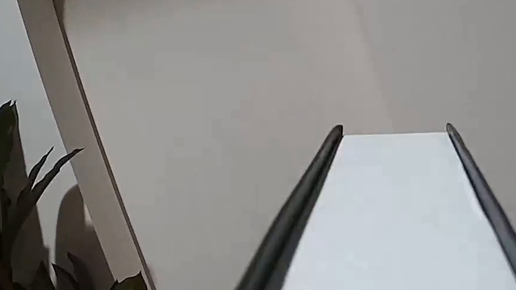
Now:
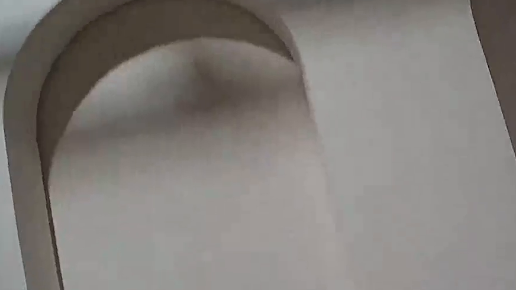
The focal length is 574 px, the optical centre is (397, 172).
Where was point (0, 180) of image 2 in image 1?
[14, 22]
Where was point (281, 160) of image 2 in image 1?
out of view
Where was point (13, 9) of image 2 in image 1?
out of view
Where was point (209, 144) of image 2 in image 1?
out of view
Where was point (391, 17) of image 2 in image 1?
out of view
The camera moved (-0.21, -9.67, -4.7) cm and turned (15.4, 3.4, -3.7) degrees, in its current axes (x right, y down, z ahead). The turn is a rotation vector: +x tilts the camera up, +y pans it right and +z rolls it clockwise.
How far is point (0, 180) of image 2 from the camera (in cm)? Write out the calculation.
In image 1: (14, 22)
Lens distortion: too large to triangulate
Estimated depth ~ 137.1 cm
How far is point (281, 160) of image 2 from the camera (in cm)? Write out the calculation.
In image 1: out of view, so can't triangulate
Estimated depth ~ 165.5 cm
